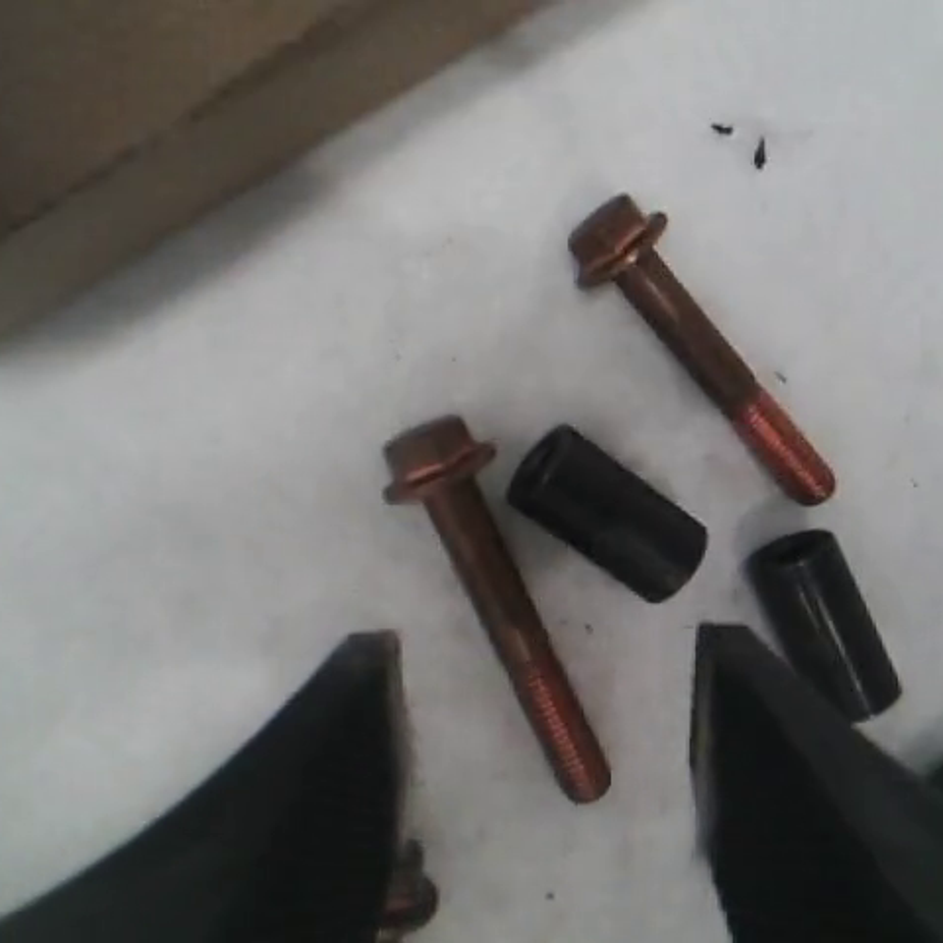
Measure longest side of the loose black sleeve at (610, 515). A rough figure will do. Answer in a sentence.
In real life, the loose black sleeve at (610, 515) is about 37 mm long.
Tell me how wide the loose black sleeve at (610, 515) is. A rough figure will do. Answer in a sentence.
The real-world width of the loose black sleeve at (610, 515) is close to 17 mm.
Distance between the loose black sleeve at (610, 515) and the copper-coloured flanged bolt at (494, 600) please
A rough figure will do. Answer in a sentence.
Taking depth into account, the loose black sleeve at (610, 515) and the copper-coloured flanged bolt at (494, 600) are 25 mm apart.
